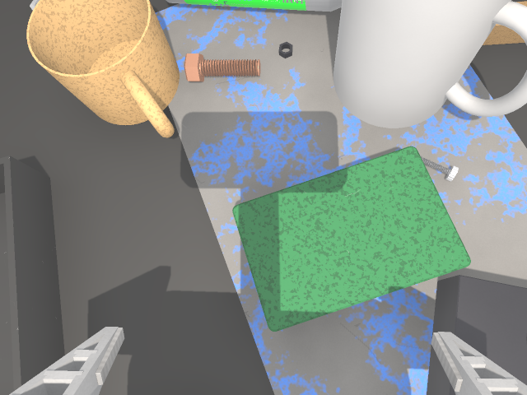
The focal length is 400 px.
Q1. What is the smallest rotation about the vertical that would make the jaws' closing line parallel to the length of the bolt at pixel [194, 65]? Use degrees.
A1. 3°

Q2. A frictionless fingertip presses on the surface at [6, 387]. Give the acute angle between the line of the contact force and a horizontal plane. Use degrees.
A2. 90°

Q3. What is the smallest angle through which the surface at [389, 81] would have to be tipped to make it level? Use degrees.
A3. 90°

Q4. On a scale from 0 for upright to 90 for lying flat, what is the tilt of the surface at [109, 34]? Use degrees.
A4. 2°

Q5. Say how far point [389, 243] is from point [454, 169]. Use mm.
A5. 75 millimetres

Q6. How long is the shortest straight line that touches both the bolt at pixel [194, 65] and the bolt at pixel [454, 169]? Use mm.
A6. 117 millimetres

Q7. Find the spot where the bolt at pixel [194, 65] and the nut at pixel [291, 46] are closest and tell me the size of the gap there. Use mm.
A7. 17 millimetres

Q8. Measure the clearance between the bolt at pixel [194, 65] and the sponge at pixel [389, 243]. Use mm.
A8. 94 millimetres

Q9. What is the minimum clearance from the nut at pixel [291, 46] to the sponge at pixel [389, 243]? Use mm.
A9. 106 millimetres

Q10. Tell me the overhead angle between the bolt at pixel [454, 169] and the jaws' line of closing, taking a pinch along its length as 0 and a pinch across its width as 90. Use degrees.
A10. 29°

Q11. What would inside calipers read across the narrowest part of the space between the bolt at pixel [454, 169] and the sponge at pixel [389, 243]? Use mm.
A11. 8 millimetres

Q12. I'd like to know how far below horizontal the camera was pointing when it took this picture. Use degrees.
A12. 72°

